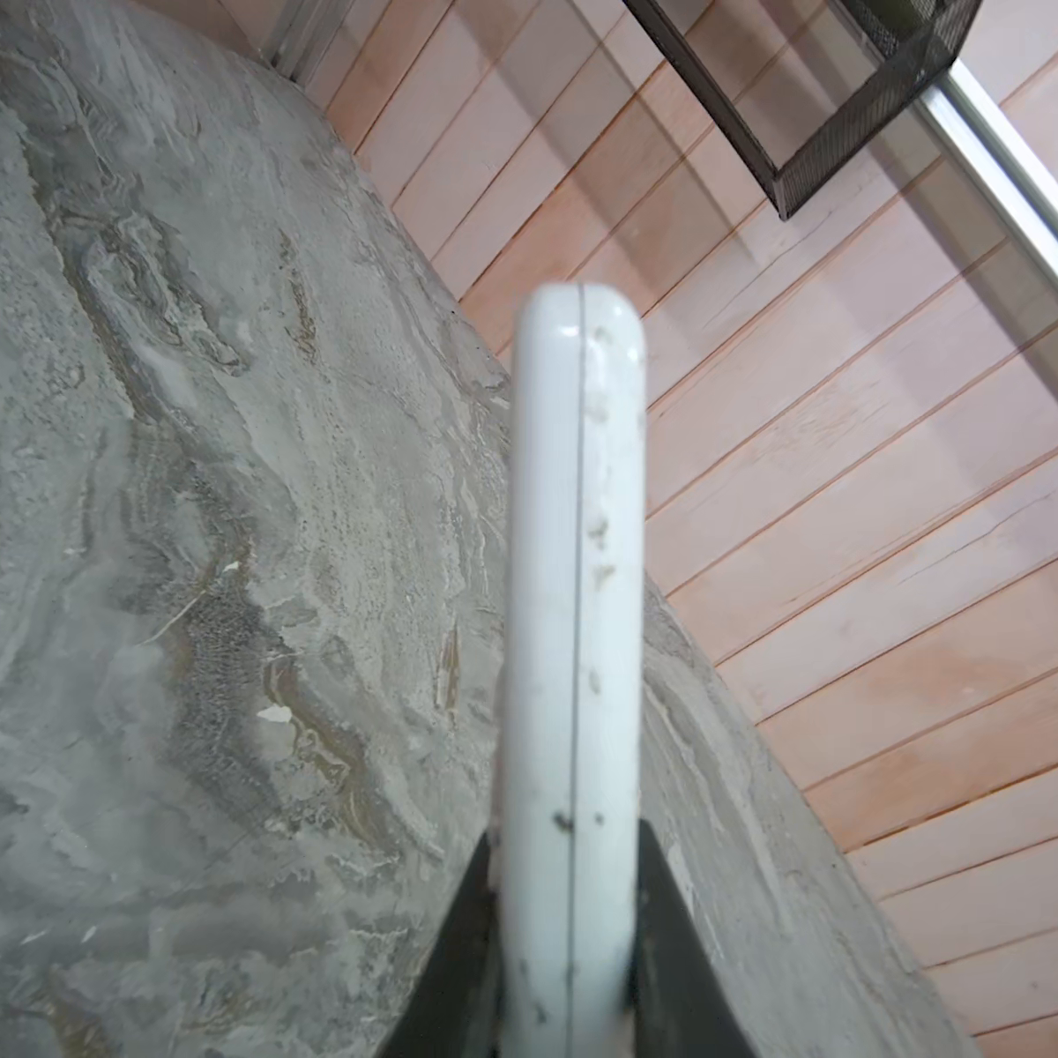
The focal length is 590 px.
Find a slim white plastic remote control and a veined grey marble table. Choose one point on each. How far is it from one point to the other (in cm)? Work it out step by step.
Slim white plastic remote control: pixel (572, 567), depth ≈ 6.4 cm
Veined grey marble table: pixel (30, 549), depth ≈ 19.8 cm
Gap in the image plane ≈ 17.8 cm
Depth gap = 19.8 − 6.4 = 13.4 cm
Total distance = √(gap in the image plane² + depth gap²) = √(17.8² + 13.4²) = 22.3 cm
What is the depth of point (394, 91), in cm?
59.1
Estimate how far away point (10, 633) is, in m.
0.182
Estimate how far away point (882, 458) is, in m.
0.492
